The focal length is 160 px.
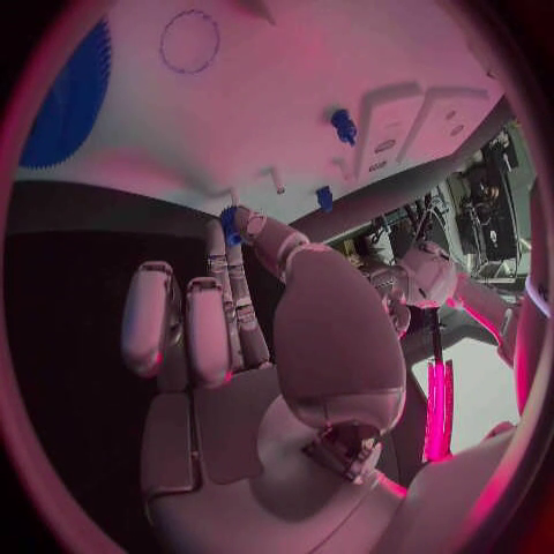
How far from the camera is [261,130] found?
0.085m

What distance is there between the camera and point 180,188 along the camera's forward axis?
10.3cm

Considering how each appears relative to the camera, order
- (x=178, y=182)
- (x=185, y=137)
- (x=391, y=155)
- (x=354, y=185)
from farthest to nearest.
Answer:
(x=354, y=185)
(x=391, y=155)
(x=178, y=182)
(x=185, y=137)

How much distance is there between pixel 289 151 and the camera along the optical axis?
0.365ft

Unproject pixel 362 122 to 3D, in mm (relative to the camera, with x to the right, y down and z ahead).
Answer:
(74, -100, 90)

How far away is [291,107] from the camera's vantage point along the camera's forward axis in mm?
74

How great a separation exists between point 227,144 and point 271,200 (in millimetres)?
97

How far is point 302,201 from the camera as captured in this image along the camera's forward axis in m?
0.209

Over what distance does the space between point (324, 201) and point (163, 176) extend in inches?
7.02

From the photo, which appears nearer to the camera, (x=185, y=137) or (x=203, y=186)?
(x=185, y=137)

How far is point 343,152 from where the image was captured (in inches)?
4.99

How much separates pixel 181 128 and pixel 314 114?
83 mm

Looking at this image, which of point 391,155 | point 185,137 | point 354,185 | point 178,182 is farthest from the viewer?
point 354,185

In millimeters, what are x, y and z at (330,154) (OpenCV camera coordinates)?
(56, -94, 126)

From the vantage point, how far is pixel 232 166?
0.349 feet

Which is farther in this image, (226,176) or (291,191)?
(291,191)

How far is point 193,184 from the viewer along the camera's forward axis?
105 mm

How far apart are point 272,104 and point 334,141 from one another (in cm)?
6.9

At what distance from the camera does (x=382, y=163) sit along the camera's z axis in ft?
0.471

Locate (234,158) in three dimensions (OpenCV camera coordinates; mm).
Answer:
(-27, -69, 100)

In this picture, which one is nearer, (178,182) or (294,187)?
(178,182)

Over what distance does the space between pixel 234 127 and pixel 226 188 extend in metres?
0.056
